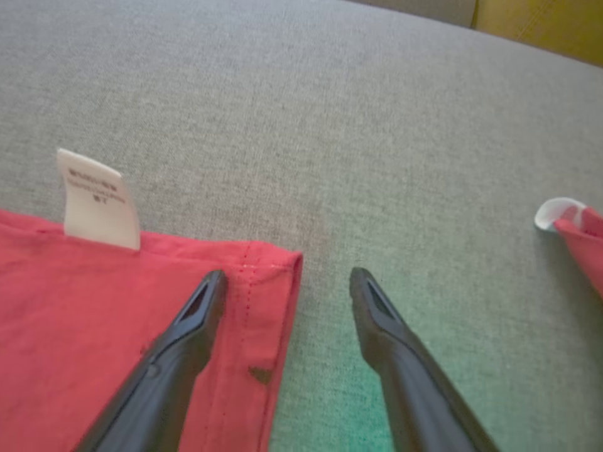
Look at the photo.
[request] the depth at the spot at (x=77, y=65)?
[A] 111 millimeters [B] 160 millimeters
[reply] [B]
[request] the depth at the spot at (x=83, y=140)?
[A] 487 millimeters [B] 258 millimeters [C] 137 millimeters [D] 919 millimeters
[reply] [C]
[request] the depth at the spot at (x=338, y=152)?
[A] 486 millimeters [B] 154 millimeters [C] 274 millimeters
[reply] [B]
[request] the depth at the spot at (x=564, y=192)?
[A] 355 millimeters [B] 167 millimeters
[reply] [B]
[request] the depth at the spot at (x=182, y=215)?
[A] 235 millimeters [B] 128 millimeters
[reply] [B]
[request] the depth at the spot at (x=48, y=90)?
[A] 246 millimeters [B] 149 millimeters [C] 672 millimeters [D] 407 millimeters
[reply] [B]
